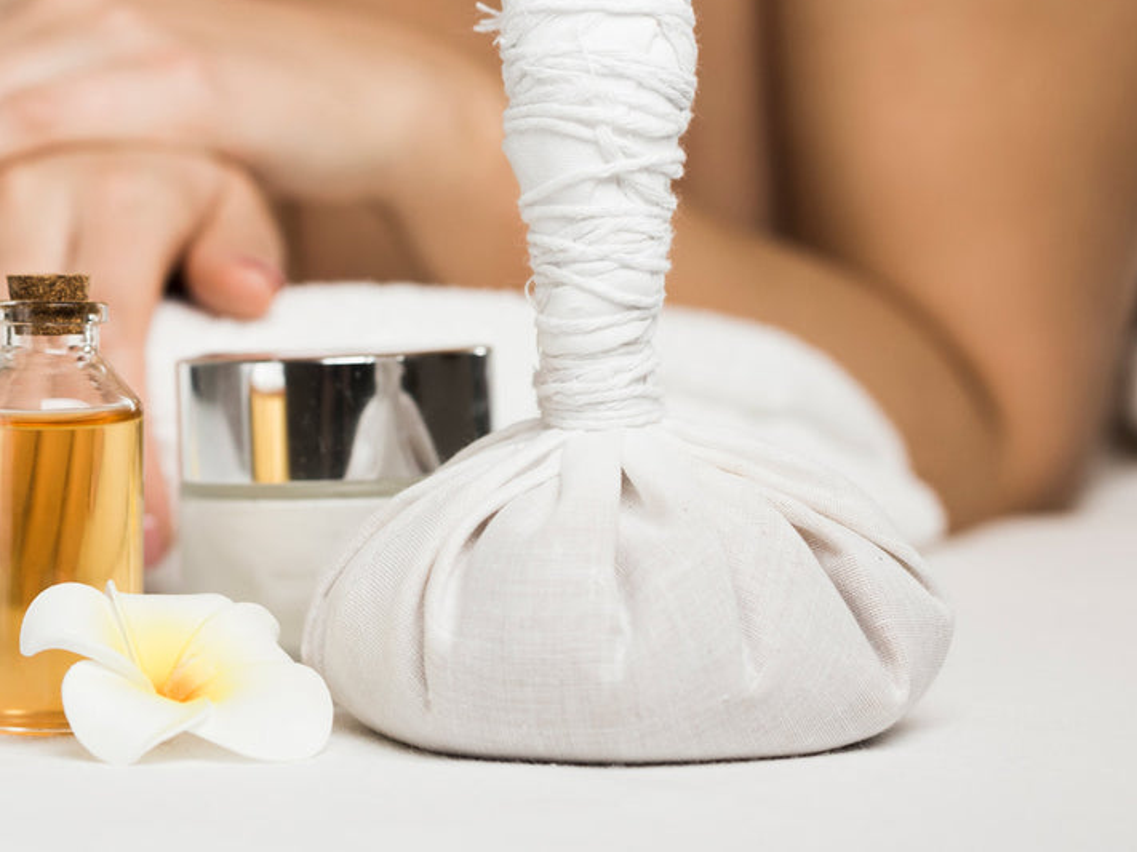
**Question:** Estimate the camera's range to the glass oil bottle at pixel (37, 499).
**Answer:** 577 mm

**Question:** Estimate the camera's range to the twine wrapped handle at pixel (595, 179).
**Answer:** 547 mm

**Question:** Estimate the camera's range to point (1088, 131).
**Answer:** 806 mm

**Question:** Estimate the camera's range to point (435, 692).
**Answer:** 546 mm

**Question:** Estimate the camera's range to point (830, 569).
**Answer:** 552 mm

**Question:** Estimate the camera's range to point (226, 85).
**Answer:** 749 mm

